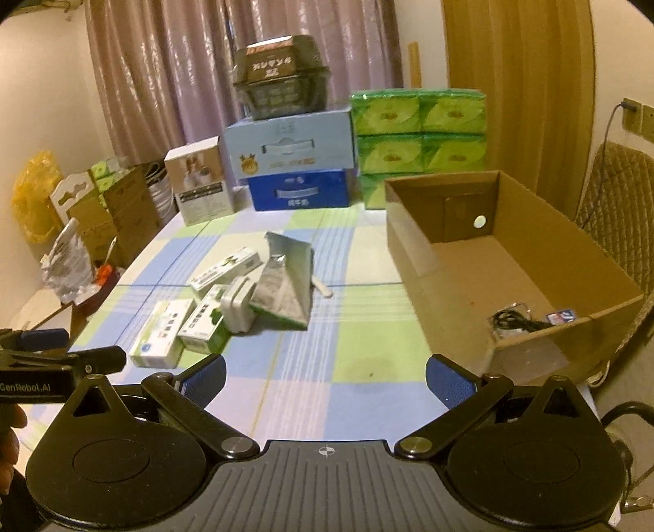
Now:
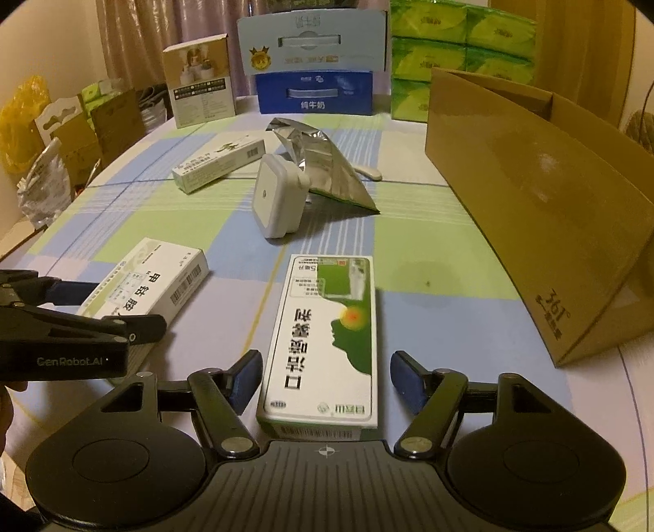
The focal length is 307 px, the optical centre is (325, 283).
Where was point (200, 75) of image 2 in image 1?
[200, 181]
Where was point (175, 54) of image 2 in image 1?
[176, 162]
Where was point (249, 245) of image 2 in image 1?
[253, 351]
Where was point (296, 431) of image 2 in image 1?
hidden
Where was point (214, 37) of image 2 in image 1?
[208, 143]
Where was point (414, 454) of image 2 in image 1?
on the gripper
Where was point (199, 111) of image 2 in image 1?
[203, 211]
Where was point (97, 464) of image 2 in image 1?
on the gripper
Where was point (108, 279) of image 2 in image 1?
hidden
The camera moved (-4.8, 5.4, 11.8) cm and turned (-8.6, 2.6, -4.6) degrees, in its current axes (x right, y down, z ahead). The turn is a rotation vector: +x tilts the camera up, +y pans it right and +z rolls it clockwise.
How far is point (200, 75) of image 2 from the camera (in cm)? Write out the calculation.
In image 1: (200, 181)
Lens distortion: too large to triangulate
Depth: about 45.8 cm
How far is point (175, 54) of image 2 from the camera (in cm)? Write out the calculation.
In image 1: (176, 162)
Lens distortion: too large to triangulate
Depth: about 40.8 cm
